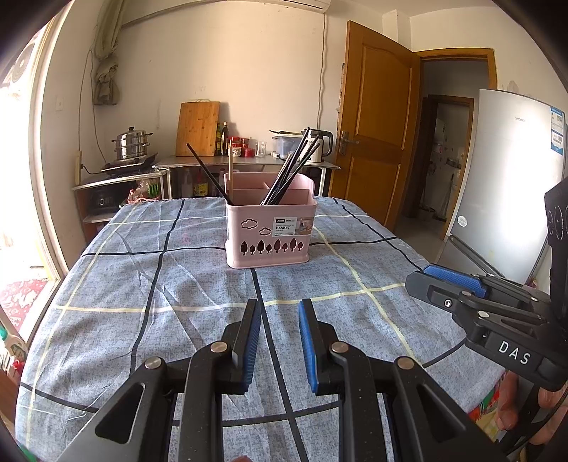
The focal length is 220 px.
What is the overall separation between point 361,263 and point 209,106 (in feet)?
5.226

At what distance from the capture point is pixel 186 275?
325 mm

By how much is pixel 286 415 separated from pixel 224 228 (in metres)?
0.394

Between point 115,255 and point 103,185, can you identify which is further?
point 103,185

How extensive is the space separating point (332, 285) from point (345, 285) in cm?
2.2

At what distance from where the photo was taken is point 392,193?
1.752m

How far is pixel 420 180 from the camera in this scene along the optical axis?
2701 mm

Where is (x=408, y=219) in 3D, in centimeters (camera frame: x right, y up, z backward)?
(190.2, 44.1, -285.4)

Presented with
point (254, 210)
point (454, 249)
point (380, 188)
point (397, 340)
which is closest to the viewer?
point (397, 340)

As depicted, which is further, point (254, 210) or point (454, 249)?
point (454, 249)

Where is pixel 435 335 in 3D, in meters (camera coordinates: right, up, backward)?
(0.230, -0.129, -0.247)

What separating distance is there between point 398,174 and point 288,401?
198.2cm

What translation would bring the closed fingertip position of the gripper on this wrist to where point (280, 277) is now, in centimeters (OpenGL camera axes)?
(0.0, -1.1, -21.8)

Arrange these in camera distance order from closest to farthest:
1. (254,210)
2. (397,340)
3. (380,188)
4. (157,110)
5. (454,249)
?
1. (397,340)
2. (254,210)
3. (454,249)
4. (157,110)
5. (380,188)

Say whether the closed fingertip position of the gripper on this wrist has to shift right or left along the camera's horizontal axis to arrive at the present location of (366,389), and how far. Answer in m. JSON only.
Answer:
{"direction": "right", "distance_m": 0.028}

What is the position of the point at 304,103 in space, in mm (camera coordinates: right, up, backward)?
(189, 1203, -1514)

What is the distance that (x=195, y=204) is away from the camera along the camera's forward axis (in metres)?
0.594

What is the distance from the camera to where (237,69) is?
124.4 centimetres

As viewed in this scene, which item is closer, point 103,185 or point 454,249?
point 454,249

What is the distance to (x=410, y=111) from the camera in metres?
1.350

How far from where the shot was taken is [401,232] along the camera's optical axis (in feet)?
7.846

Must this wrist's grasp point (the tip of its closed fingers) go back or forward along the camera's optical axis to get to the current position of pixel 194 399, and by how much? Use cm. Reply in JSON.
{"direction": "back", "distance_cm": 7.9}

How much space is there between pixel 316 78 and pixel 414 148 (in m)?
1.063

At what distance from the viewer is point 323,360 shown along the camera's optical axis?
7.5cm

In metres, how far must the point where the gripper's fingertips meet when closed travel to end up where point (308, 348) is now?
0.050

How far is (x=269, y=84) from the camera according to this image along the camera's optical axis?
1.373m

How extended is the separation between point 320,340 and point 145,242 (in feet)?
1.420
